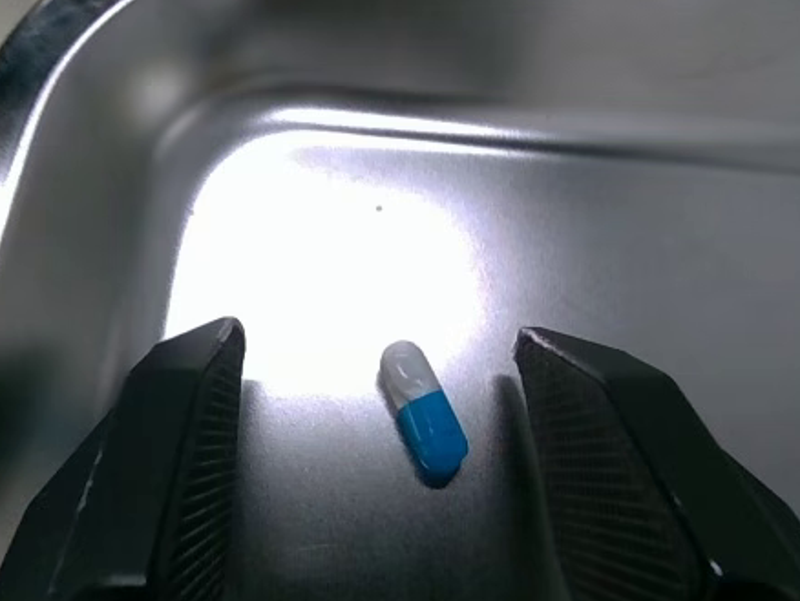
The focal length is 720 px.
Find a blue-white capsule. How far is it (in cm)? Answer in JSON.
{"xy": [426, 419], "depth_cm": 10.5}
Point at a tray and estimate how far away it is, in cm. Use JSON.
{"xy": [349, 130], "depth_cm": 12.7}
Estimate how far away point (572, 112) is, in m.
0.123
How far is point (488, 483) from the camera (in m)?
0.104
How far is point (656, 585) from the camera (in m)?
0.064
